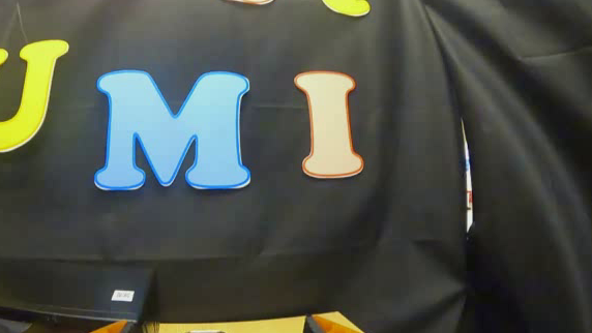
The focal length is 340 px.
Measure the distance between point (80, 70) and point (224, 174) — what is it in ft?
1.409

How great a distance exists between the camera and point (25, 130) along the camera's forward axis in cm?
54.7

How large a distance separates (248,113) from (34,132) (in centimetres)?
48.6

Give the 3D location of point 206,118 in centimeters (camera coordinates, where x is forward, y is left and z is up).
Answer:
(69.2, 18.9, 11.9)

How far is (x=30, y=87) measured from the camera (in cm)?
55.9

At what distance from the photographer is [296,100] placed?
768 millimetres

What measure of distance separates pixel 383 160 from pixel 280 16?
19.31 inches

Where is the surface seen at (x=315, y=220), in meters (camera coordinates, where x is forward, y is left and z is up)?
(0.743, -0.046, -0.137)

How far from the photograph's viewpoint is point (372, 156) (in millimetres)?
810

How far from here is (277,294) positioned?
69.6 centimetres

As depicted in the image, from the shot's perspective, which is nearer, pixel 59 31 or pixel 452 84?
pixel 59 31

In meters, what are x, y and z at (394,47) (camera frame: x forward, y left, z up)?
(0.893, -0.307, 0.390)

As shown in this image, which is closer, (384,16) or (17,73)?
(17,73)

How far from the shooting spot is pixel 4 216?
51.6 cm

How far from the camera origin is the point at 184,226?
25.68 inches

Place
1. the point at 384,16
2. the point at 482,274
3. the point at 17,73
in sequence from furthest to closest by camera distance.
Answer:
the point at 384,16, the point at 482,274, the point at 17,73

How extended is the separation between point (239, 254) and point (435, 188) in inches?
21.07

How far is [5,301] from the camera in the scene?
267mm

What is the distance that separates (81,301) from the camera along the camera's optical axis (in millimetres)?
326

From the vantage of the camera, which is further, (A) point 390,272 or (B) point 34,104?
(A) point 390,272

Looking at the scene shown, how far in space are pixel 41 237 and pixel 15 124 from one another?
301 millimetres

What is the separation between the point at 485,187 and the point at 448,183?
111 millimetres

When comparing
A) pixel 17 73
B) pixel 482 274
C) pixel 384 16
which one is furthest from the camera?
pixel 384 16
